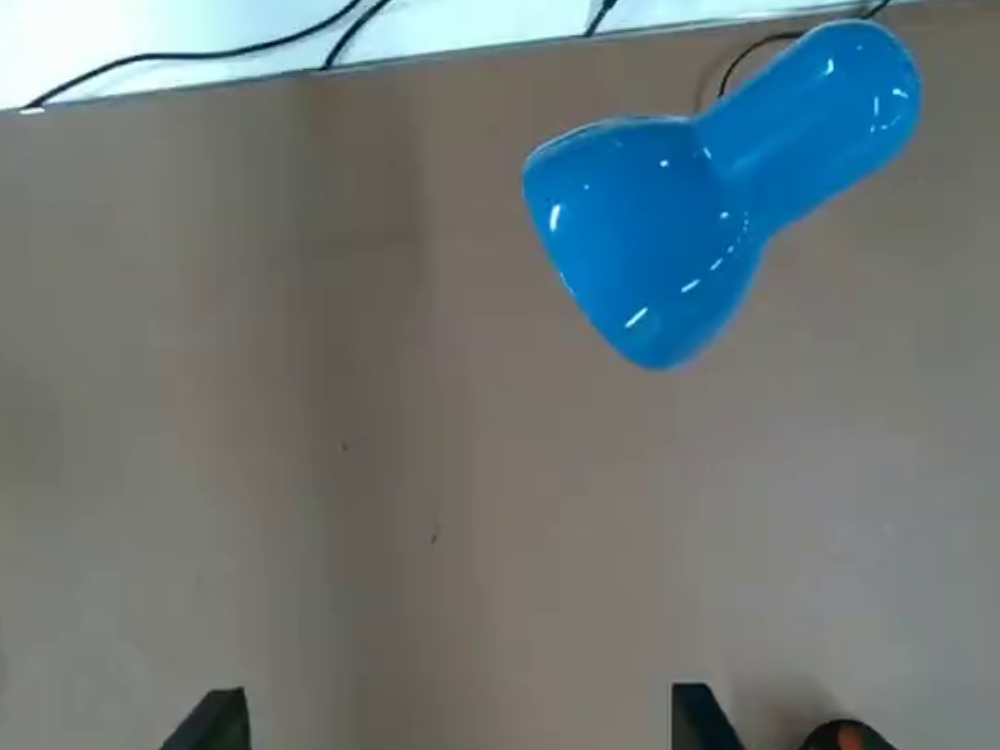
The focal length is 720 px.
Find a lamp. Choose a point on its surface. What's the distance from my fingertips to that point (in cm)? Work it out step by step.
Where the fingertips would meet: pixel (466, 689), depth ~ 15.6 cm
Lamp: pixel (658, 212), depth ~ 26.3 cm
Ahead = object depth - fingertip depth = 26.3 - 15.6 = 10.7 cm
Right of the fingertips ~ 6.4 cm
Down from the fingertips ~ -13.8 cm
Total distance = sqrt(ahead**2 + right**2 + down**2) = sqrt(10.7**2 + 6.4**2 + (-13.8)**2) = 18.6 cm
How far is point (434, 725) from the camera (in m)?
0.577
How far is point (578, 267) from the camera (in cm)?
26.5
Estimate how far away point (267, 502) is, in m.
0.573
